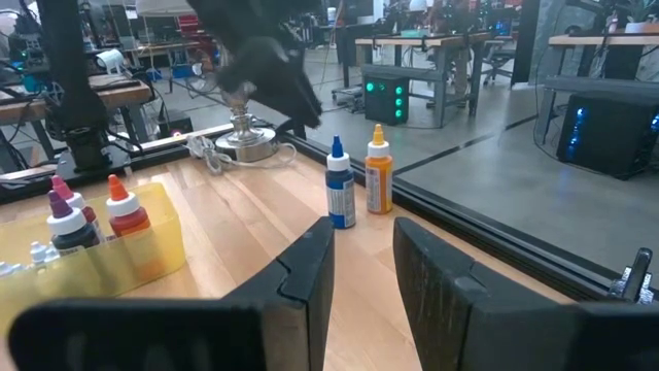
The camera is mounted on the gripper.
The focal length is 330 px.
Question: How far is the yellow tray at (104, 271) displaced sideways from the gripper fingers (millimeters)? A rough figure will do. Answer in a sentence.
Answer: The lateral offset of the yellow tray from the gripper fingertips is 232 millimeters left.

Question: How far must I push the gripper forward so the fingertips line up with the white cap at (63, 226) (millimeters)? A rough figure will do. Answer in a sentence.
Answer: The remaining forward travel before the fingers are even with the white cap at (63, 226) is 180 millimeters.

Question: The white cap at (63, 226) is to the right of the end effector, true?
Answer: no

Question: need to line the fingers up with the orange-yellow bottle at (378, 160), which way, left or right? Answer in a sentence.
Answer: To grasp the orange-yellow bottle at (378, 160), the jaws have to slide right.

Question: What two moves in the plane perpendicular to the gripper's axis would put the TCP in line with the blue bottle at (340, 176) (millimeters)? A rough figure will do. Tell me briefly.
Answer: The gripper should go 4 millimeters right and 75 millimeters down.

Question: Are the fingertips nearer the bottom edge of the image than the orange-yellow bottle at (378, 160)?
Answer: Yes.

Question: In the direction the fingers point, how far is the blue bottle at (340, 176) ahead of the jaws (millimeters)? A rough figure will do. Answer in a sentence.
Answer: To be level with the blue bottle at (340, 176), the gripper must still advance 282 millimeters.

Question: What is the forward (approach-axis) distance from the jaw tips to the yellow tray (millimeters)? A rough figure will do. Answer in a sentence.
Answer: Along where the gripper points, the separation between its tips and the yellow tray is 180 millimeters.

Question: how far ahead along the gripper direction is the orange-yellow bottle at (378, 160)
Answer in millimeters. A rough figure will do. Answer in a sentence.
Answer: Projected onto the approach axis, the distance from the fingertips to the orange-yellow bottle at (378, 160) comes to 316 millimeters.

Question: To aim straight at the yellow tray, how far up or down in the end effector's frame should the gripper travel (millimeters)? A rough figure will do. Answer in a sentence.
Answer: In the wrist view, the vertical jog that puts the tool tip in line with the yellow tray is 140 millimeters down.

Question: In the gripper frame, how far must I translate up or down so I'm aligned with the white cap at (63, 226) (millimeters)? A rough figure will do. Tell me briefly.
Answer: Shift 89 millimeters down.

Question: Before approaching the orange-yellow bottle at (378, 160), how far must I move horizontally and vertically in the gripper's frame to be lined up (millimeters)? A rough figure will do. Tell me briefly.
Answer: Shift 54 millimeters right and 64 millimeters down.

